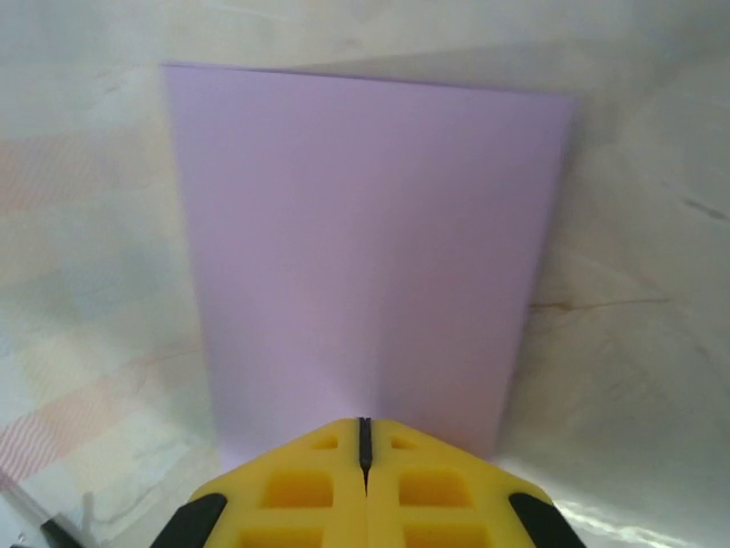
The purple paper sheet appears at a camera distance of 96 millimetres.
